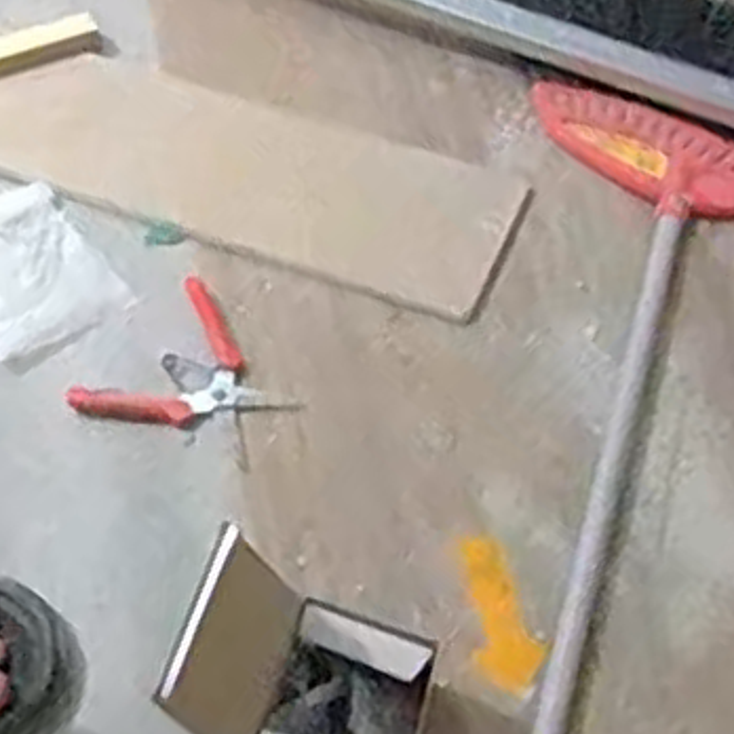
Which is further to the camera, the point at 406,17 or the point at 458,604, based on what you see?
the point at 406,17

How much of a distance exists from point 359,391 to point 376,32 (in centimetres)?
41.5

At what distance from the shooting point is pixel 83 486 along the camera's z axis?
0.946m

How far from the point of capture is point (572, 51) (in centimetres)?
114.2

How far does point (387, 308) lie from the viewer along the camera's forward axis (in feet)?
3.364

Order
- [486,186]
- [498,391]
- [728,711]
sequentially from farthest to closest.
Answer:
[486,186], [498,391], [728,711]

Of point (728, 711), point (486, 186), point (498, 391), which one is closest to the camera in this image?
point (728, 711)

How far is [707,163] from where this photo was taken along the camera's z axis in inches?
42.43

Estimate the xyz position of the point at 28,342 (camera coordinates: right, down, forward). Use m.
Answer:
(-0.271, -0.019, 1.020)

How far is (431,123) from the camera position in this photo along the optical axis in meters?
1.163

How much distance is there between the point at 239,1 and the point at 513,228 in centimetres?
41.3

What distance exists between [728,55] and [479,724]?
2.144ft

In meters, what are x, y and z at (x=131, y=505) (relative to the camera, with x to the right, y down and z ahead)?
(-0.173, 0.102, 0.933)

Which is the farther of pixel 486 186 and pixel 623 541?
pixel 486 186

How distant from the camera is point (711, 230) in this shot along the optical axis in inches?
41.63

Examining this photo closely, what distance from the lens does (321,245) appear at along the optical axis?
1.057 m

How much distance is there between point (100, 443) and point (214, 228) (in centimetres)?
22.0

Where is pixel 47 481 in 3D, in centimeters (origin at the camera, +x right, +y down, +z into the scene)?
(-23.9, 8.6, 95.2)

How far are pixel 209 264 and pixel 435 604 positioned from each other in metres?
0.349

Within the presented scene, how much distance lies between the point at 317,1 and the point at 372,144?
0.207 meters

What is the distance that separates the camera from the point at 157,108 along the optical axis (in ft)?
3.845

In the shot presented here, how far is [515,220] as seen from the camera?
3.543 ft

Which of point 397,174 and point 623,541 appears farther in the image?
point 397,174
